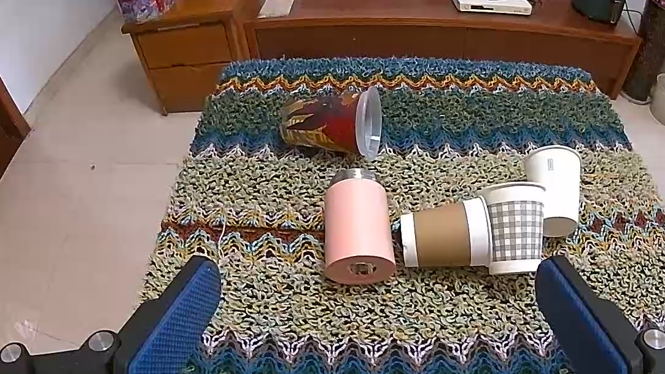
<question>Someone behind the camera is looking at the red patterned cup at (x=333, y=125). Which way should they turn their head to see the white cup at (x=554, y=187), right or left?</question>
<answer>Right.</answer>
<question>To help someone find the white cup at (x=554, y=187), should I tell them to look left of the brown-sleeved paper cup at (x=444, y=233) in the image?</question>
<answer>No.</answer>
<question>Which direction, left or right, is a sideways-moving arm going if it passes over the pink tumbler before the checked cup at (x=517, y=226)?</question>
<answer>Right.</answer>
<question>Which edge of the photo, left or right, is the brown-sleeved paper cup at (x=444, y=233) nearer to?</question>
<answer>Right.</answer>
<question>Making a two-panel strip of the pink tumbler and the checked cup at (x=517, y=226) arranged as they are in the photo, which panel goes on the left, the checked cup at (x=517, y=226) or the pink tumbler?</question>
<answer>The pink tumbler.</answer>
